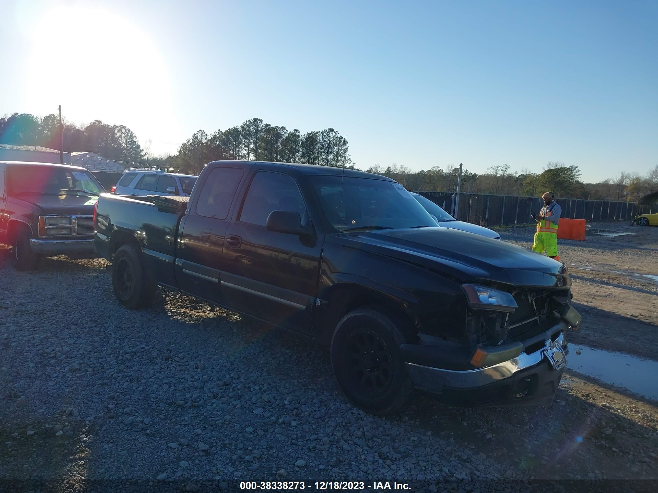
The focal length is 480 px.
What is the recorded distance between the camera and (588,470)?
326 cm

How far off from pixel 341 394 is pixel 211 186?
273 centimetres

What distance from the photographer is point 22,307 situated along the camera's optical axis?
650cm

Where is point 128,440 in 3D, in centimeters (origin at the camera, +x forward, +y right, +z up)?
(338, -140, -136)

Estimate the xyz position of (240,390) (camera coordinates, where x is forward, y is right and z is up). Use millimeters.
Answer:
(4270, -779, -1270)

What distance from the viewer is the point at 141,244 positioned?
6219mm

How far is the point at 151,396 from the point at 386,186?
3.10m

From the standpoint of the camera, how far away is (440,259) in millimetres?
3580

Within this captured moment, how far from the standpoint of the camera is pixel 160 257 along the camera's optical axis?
19.4 ft

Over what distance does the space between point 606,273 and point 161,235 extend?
11.2 metres

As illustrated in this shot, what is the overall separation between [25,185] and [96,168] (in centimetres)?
5342

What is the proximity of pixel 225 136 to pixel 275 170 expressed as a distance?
41352 millimetres

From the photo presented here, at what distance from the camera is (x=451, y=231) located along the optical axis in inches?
187

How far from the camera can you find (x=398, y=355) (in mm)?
3533

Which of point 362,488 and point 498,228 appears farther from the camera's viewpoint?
point 498,228

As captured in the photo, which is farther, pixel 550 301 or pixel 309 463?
pixel 550 301

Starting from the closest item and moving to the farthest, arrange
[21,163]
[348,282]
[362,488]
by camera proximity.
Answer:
[362,488] → [348,282] → [21,163]

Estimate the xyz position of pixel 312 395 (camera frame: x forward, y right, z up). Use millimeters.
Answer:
(4227, -146, -1300)

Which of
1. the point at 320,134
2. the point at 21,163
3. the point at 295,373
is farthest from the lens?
the point at 320,134

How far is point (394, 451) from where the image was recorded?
11.2 feet

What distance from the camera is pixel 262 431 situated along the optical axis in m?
3.59

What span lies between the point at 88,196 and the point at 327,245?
7.66 meters

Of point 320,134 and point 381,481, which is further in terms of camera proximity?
point 320,134
